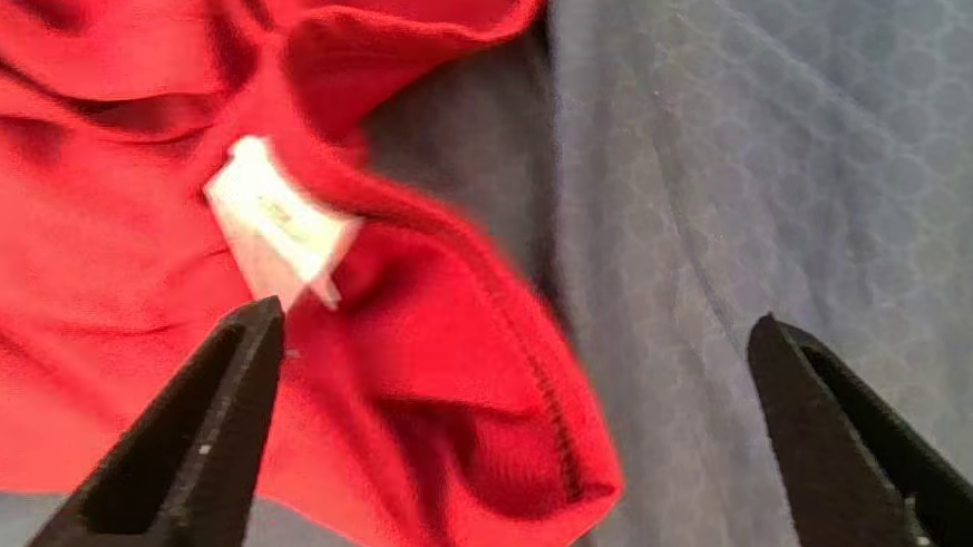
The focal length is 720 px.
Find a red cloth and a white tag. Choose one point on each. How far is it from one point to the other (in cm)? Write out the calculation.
Red cloth: pixel (0, 98), depth ≈ 15.7 cm
White tag: pixel (288, 235), depth ≈ 14.1 cm
Offset across the image ≈ 7.5 cm
Depth offset = 15.7 − 14.1 = 1.6 cm
Total distance = √(offset across the image² + depth offset²) = √(7.5² + 1.6²) = 7.7 cm
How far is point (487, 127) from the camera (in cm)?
16.0
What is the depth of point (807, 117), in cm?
13.8
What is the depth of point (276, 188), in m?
0.140
